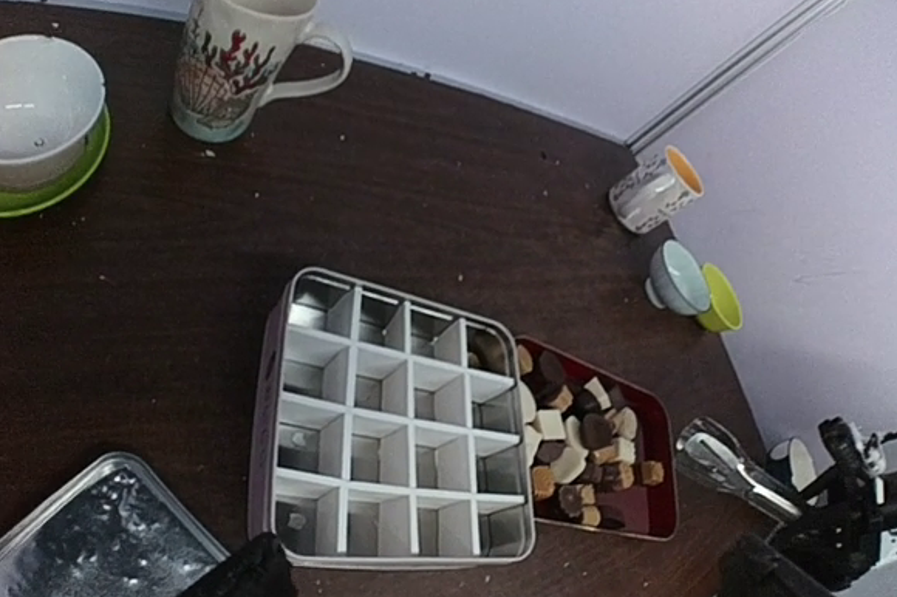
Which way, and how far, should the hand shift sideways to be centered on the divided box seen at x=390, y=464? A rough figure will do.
Left: 0.08 m.
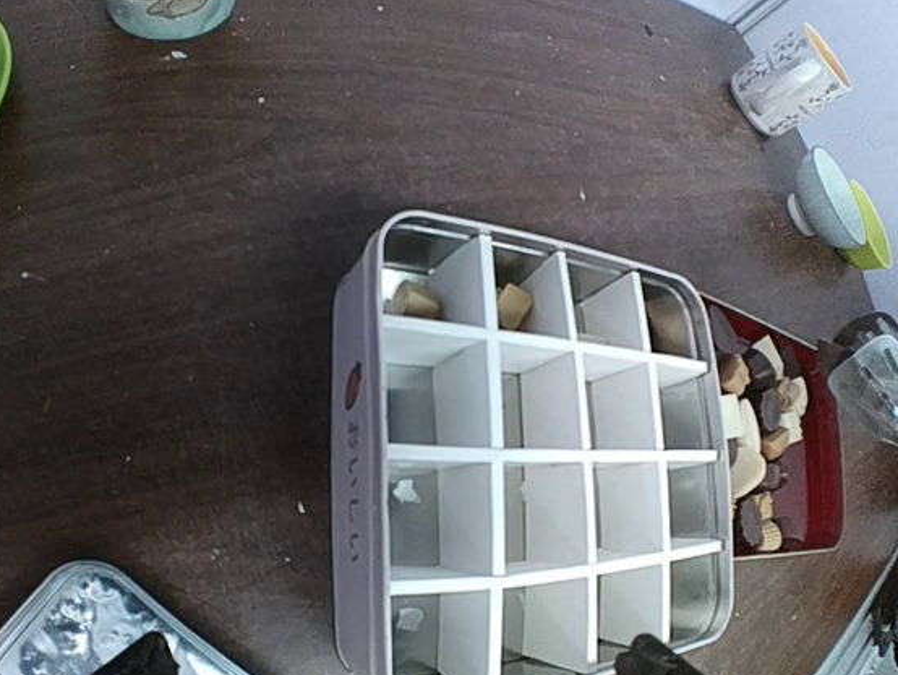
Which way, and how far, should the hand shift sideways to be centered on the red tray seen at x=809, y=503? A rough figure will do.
Right: 0.34 m.
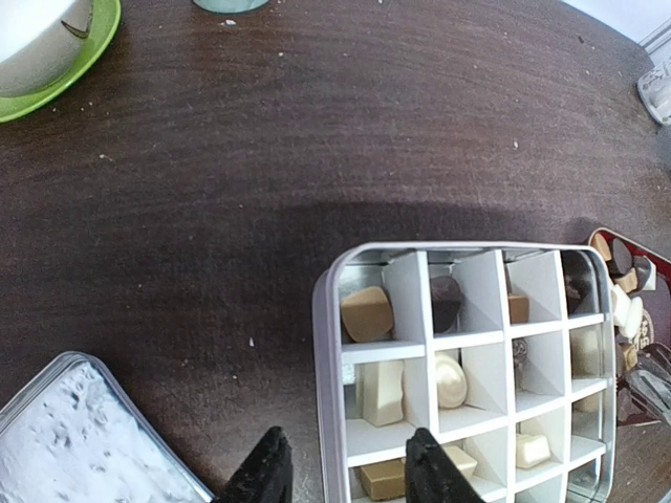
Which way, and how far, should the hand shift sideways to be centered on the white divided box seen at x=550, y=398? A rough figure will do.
Right: 0.12 m.
